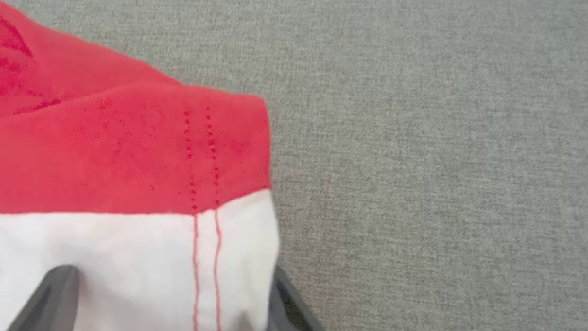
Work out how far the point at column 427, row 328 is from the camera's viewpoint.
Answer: Close to 15.1 centimeters.
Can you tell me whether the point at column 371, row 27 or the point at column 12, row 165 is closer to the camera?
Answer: The point at column 12, row 165, I think.
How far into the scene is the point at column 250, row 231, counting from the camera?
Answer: It's roughly 11.0 centimeters from the lens.
